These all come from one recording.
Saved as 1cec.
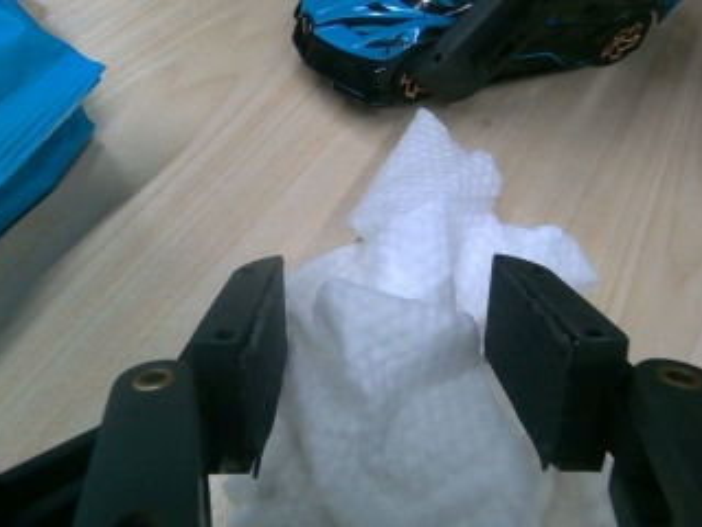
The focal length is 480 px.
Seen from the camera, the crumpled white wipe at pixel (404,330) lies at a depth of 83 millimetres.
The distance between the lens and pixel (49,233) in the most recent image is 141 millimetres.
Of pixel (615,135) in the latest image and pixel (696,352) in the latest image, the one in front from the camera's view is pixel (696,352) in the latest image.
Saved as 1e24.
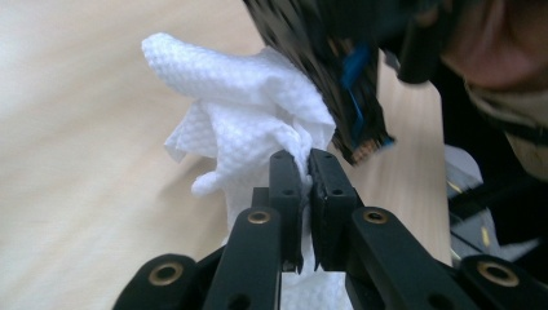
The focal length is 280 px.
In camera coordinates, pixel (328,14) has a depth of 82 millimetres.
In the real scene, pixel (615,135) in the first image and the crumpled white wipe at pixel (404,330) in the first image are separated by 144 millimetres, point to point.
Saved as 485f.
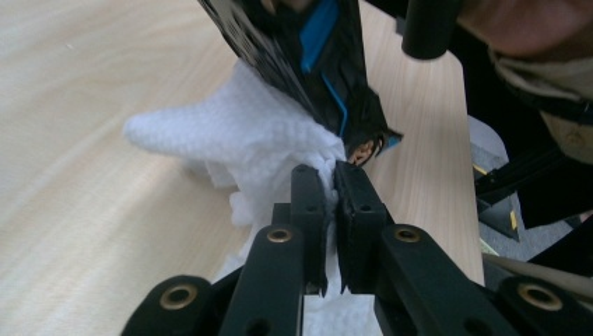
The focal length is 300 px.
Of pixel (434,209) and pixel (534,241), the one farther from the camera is pixel (534,241).
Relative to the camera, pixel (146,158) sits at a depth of 149 millimetres.
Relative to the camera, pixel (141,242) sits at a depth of 127 millimetres.
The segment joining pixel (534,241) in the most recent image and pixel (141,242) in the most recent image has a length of 1660 millimetres.
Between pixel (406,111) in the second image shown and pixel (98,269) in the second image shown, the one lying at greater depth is pixel (406,111) in the second image shown.
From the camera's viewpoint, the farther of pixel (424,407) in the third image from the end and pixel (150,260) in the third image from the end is pixel (150,260) in the third image from the end.
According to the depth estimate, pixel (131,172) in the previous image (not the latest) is 157 millimetres from the camera.
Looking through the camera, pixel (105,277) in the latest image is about 115 millimetres away.
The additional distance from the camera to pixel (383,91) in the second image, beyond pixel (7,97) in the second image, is 185 millimetres.
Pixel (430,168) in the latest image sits 231 millimetres from the camera.
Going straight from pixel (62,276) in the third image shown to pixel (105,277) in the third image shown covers 14 millimetres.
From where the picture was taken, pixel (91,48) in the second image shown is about 199 millimetres away.
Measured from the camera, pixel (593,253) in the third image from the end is 152 millimetres away.
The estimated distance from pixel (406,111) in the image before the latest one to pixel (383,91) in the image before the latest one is 37 millimetres.
